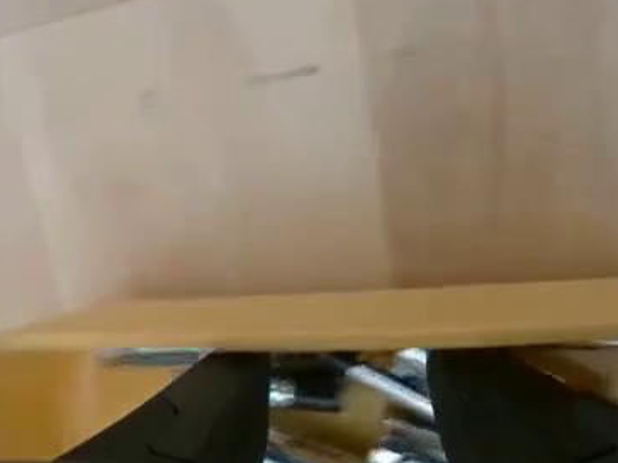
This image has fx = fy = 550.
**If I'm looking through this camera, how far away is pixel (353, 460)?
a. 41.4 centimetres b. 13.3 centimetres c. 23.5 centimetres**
b.

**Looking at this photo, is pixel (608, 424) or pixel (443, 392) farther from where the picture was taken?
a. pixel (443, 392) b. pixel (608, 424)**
a.

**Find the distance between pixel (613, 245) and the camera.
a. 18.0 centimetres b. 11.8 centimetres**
b.

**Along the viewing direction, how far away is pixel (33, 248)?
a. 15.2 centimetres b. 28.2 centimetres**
a.

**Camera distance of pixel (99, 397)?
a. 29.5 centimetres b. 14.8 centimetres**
b.

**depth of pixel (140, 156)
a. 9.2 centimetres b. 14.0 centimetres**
b.

